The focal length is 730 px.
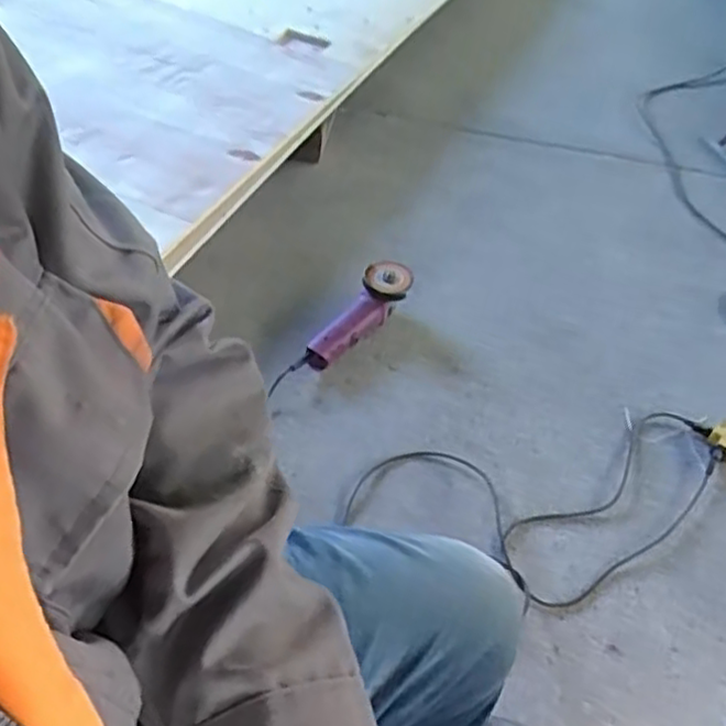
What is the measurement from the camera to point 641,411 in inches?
54.37

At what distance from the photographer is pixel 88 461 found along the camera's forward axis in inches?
9.68

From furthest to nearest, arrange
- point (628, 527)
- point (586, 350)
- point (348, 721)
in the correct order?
point (586, 350), point (628, 527), point (348, 721)

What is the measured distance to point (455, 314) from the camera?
152.8 centimetres

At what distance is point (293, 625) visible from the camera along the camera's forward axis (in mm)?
329

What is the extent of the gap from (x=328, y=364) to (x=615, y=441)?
1.748 feet

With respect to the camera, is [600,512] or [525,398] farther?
[525,398]

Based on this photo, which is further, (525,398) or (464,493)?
(525,398)

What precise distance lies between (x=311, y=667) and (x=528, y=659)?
2.785 ft

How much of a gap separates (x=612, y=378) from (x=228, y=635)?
4.067 ft

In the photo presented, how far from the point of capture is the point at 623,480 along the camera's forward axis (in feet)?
4.147

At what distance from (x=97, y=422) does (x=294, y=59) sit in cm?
175.1

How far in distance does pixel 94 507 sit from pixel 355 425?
3.541 ft

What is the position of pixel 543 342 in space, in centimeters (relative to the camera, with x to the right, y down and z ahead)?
(36.7, -4.1, 148.8)

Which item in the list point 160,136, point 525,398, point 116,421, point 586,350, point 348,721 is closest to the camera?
point 116,421

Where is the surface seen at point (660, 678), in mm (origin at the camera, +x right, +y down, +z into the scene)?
(427, 452, 1052)

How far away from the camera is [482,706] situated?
2.062ft

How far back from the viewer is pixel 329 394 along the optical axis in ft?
4.479

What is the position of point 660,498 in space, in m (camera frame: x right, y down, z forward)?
(0.505, 0.230, 1.245)

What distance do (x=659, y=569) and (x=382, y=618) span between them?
0.800 meters

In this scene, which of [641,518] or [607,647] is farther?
[641,518]

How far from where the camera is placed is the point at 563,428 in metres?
1.313
